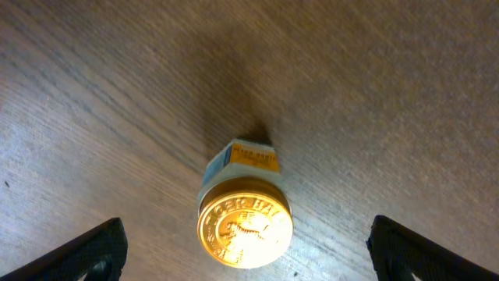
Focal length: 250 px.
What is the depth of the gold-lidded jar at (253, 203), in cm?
10.1
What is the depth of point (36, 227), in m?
0.164
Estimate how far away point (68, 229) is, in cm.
16.4
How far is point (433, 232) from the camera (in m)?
0.169
